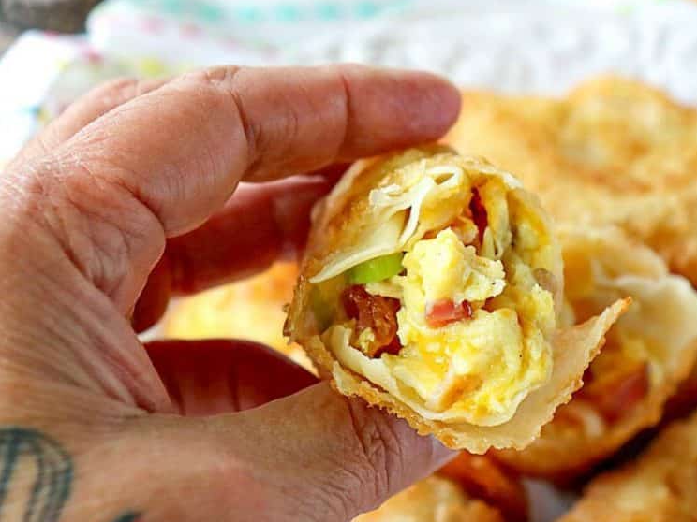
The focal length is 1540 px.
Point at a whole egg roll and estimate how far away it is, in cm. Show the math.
Pixel: (442, 298)
Edges: (336, 186), (552, 416)
Size in pixels = sqrt((552 - 336)^2 + (416 - 186)^2) = 316 px
Physical size: about 5.2 cm
Depth = focal length * physical size / size in pixels = 1540 * 5.2 / 316 = 25.3 cm
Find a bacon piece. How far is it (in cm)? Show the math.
Pixel: (373, 320)
Edges: (353, 285), (392, 353)
Size in pixels = sqrt((392 - 353)^2 + (353 - 285)^2) = 78 px
Physical size: about 1.3 cm
Depth = focal length * physical size / size in pixels = 1540 * 1.3 / 78 = 25.7 cm
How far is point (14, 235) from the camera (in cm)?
21.5
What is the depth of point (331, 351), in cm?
25.5
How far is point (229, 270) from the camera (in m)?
0.331
